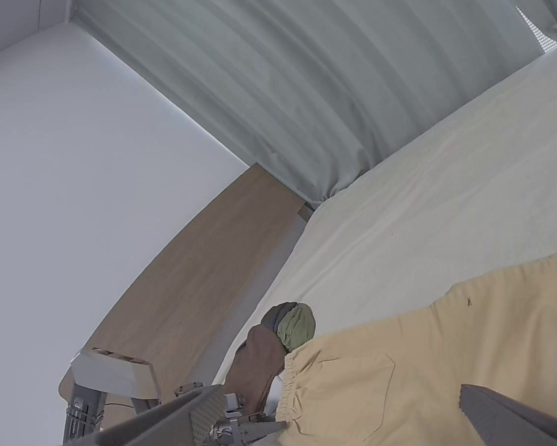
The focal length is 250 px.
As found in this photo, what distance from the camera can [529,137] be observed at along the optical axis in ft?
1.127

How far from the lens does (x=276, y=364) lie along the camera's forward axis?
517 mm

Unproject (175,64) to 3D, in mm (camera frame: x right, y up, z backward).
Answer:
(-642, 937, -1405)

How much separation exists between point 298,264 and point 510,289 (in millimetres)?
866

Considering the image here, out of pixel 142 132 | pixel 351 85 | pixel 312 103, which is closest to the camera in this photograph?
pixel 351 85

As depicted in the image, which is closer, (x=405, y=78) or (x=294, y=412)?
(x=294, y=412)

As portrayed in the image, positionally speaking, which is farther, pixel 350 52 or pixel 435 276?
pixel 350 52

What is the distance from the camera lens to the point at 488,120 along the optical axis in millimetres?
552

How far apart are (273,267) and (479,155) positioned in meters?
1.034

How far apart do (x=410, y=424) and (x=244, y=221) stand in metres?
1.232

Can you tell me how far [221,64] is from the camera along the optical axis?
51.01 inches

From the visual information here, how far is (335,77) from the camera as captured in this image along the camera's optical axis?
3.620 ft

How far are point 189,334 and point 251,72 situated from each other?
4.110 ft

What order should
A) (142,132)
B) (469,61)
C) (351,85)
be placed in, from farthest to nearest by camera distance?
1. (142,132)
2. (351,85)
3. (469,61)

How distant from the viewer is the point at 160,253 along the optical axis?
1.107m

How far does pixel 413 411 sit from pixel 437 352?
0.239ft

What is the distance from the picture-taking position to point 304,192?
155.7 cm

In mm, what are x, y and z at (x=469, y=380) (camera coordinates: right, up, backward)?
(175, -146, -165)

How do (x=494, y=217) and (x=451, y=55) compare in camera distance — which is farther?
(x=451, y=55)

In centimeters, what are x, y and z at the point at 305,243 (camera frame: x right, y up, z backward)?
(12.6, -9.3, -119.2)

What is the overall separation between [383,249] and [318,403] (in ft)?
1.200

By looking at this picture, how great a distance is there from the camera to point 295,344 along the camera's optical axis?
54.0 centimetres

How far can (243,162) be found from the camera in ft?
5.341
